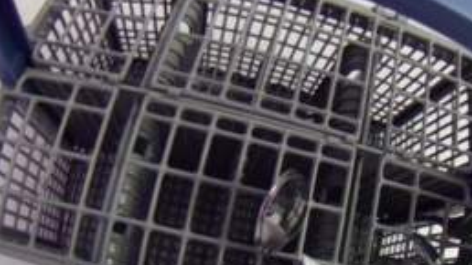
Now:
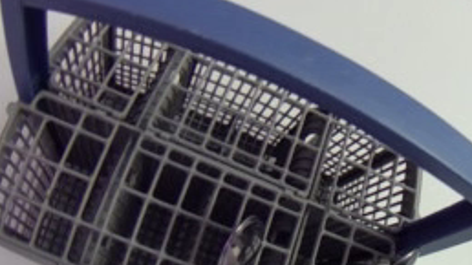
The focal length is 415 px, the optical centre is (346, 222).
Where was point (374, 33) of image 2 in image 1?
out of view
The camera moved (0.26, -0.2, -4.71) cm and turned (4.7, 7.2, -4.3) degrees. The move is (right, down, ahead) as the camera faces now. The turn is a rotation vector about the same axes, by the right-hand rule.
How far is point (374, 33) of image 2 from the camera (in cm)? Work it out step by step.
In image 1: out of view, so can't triangulate
Depth by eye ≈ 41.5 cm
